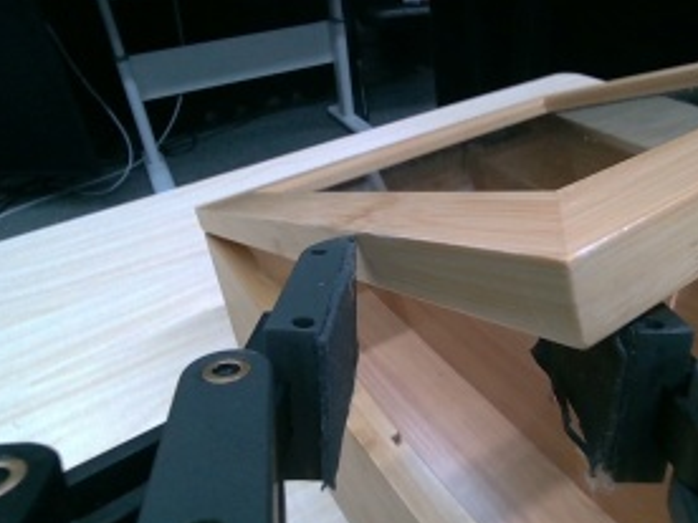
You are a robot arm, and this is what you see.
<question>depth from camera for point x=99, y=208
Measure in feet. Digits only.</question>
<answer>6.3</answer>
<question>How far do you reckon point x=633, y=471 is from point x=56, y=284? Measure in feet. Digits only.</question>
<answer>1.3</answer>
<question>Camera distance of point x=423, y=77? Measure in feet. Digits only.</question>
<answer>9.2</answer>
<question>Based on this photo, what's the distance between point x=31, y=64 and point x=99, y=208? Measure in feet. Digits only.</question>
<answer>1.5</answer>
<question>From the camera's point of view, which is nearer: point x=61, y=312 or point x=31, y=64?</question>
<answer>point x=61, y=312</answer>
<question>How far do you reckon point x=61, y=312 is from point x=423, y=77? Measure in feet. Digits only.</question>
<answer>8.9</answer>
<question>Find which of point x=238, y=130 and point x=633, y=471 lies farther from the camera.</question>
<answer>point x=238, y=130</answer>
